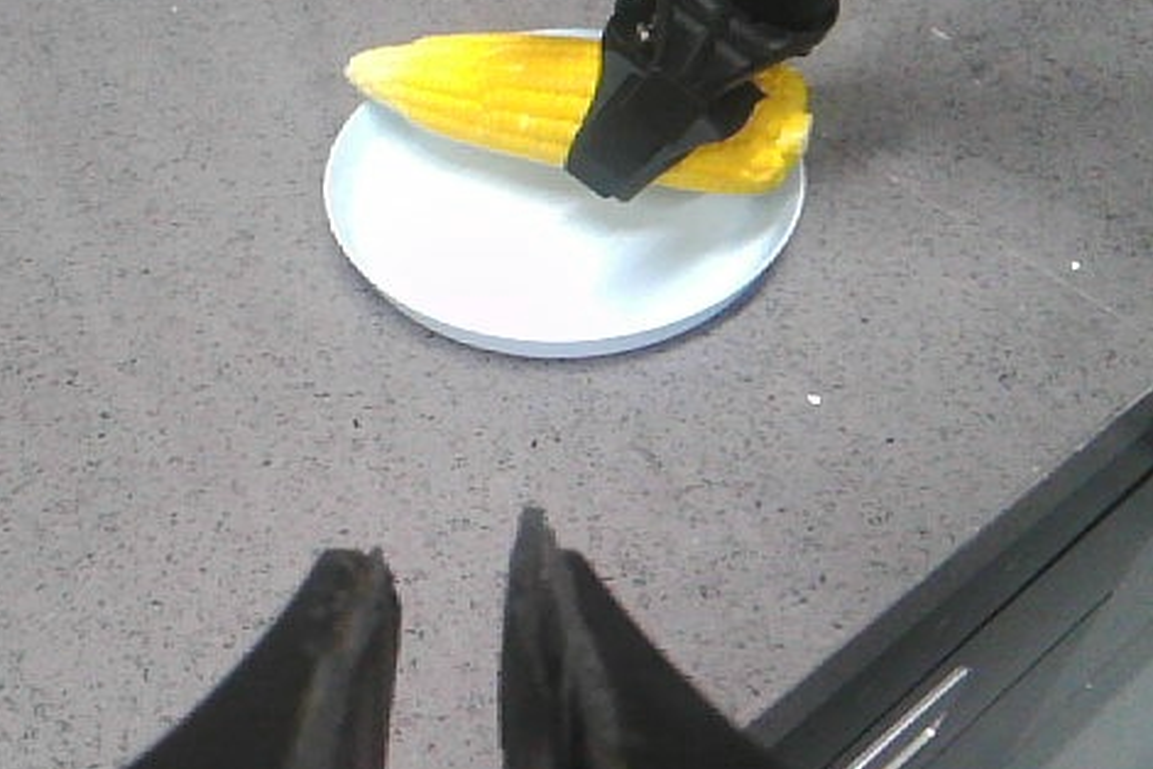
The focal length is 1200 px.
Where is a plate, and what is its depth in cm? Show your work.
Position in the image: (485, 243)
Edge pixels: (329, 213), (761, 274)
Apparent size = √((761 - 329)² + (274 - 213)²) = 436 px
True size ≈ 16.0 cm
Depth = focal length · true size / apparent size = 1200 · 16.0 / 436 = 44.0 cm
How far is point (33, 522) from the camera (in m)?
0.390
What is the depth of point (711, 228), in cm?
45.3
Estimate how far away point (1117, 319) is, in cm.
41.6
